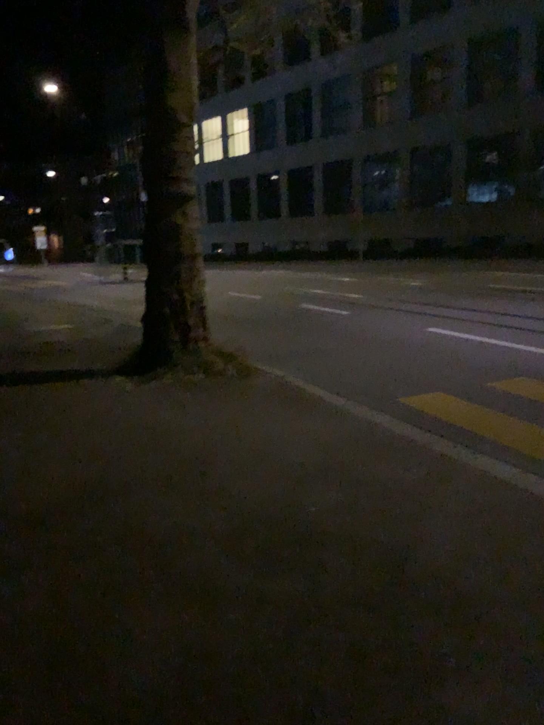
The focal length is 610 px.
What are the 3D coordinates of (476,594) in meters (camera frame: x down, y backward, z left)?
(1.05, -2.65, -0.90)

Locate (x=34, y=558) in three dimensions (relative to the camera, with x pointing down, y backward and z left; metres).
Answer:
(1.01, -3.00, 1.17)

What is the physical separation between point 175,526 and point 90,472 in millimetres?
1058

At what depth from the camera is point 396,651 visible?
229cm

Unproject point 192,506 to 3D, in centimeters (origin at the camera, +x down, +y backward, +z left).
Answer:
(89, -356, 46)

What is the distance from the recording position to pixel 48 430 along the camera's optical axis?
4.97 m

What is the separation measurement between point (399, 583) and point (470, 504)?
1.05 metres

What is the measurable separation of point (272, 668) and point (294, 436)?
2692mm

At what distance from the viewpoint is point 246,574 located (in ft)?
9.27

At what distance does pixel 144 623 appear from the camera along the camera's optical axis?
2.46 meters

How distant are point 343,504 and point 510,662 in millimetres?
1486

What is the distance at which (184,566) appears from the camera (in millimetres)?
2893

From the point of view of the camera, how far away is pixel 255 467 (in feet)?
13.8

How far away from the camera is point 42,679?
2.14 m

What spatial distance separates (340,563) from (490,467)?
5.74 feet

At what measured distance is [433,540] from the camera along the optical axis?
10.3 feet

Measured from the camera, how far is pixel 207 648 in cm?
231
